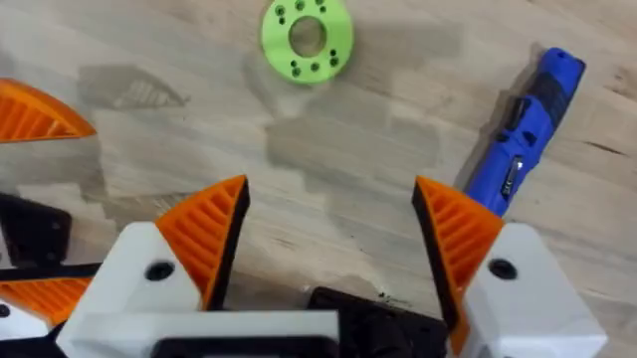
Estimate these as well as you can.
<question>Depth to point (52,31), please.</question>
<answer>approx. 35.3 cm</answer>
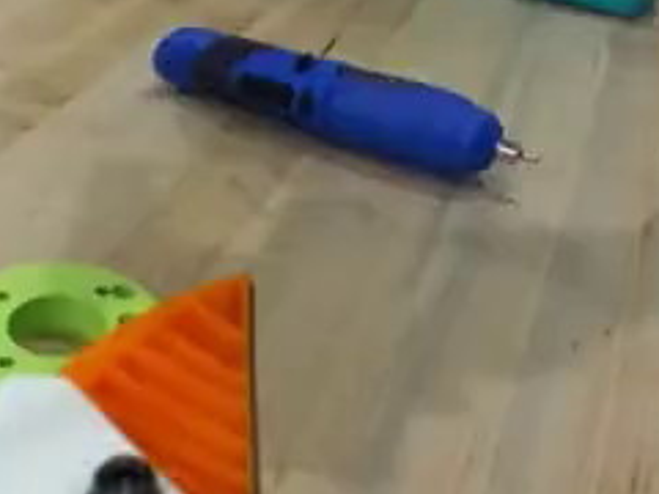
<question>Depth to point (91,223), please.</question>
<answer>approx. 47.3 cm</answer>
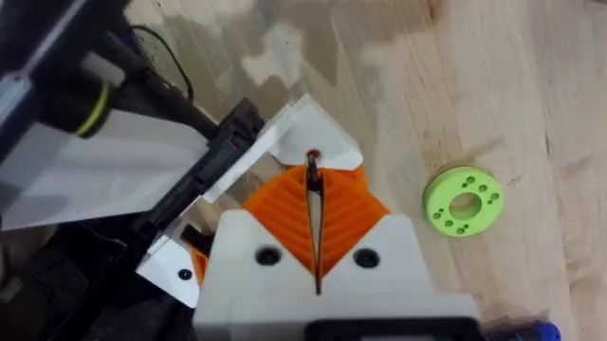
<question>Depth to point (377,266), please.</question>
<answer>approx. 13.6 cm</answer>
